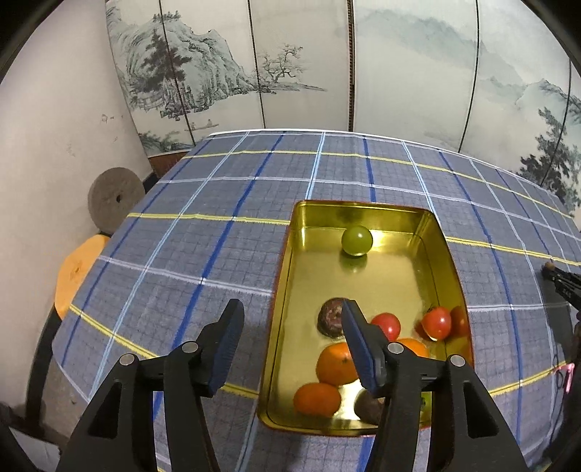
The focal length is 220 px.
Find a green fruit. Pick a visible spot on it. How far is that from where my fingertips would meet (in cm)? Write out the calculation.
Where the fingertips would meet: pixel (290, 303), depth ≈ 13.1 cm
Green fruit: pixel (358, 240), depth ≈ 23.9 cm
Ahead = object depth − fingertip depth = 23.9 − 13.1 = 10.8 cm
Right of the fingertips ≈ 7.5 cm
Down from the fingertips ≈ -4.1 cm
Total distance = √(ahead² + right² + down²) = √(10.8² + 7.5² + (-4.1)²) = 13.8 cm
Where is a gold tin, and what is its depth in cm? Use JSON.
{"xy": [408, 274], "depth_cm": 23.7}
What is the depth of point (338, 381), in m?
0.151
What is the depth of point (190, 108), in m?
1.025
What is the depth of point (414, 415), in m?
0.041
